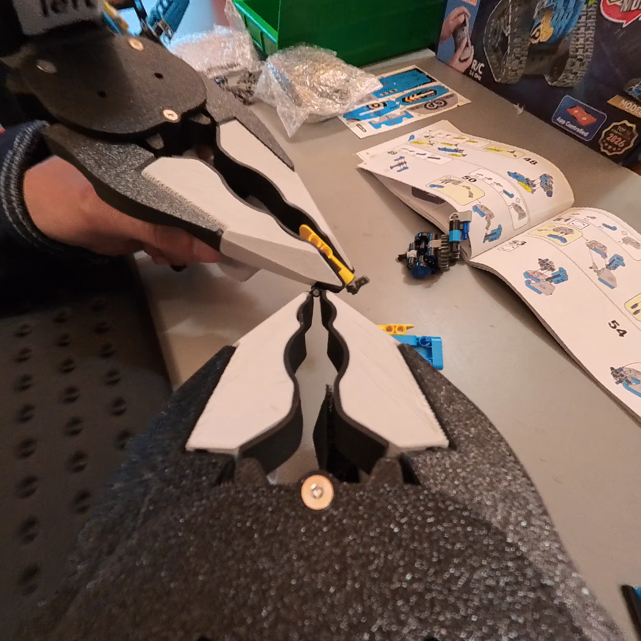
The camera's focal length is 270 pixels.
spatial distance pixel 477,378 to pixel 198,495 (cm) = 19.0
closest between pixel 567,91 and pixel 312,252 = pixel 312,252
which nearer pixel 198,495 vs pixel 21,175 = pixel 198,495
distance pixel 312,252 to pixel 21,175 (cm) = 17.8
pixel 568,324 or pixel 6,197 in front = pixel 6,197
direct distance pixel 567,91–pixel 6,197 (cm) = 50.4
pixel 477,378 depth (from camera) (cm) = 18.8
